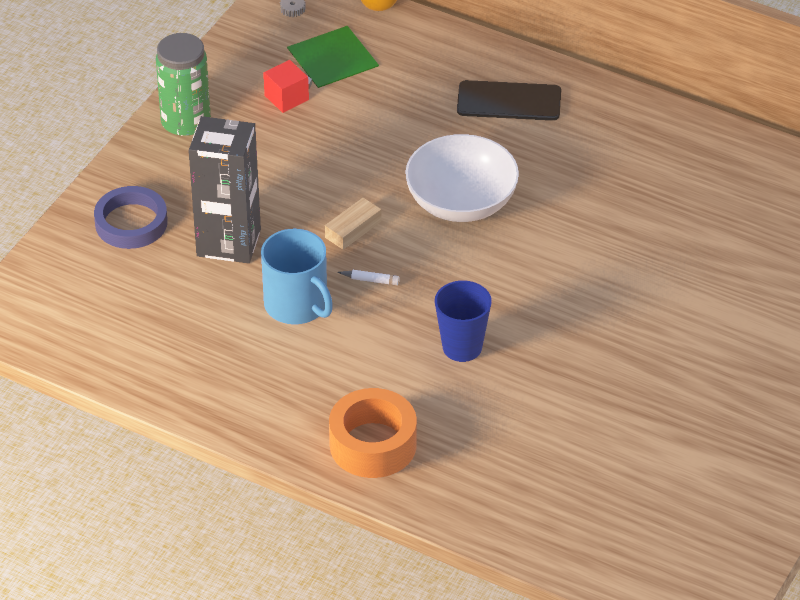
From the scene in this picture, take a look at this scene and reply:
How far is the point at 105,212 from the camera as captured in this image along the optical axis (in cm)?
419.4

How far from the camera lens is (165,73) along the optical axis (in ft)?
13.889

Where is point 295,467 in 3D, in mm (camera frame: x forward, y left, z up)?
(3879, 135, -216)

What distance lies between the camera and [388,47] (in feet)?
14.600

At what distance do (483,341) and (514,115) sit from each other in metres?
0.463

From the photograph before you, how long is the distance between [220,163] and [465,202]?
39.2cm

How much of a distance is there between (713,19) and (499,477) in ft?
2.662

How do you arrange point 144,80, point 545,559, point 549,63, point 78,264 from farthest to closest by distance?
point 144,80
point 549,63
point 78,264
point 545,559

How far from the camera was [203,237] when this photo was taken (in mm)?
4117

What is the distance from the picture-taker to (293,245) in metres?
4.066

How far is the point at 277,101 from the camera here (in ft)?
14.264

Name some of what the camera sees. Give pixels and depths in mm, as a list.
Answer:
- cup [462,318]: 4023 mm
- phone [509,100]: 4355 mm

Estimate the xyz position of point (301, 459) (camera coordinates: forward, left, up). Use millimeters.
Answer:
(3888, 128, -206)

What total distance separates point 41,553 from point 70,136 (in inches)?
37.36

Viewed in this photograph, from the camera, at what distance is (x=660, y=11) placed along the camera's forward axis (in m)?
4.311

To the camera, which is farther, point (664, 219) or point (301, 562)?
point (301, 562)

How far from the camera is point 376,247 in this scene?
415.8cm

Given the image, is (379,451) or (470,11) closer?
(379,451)
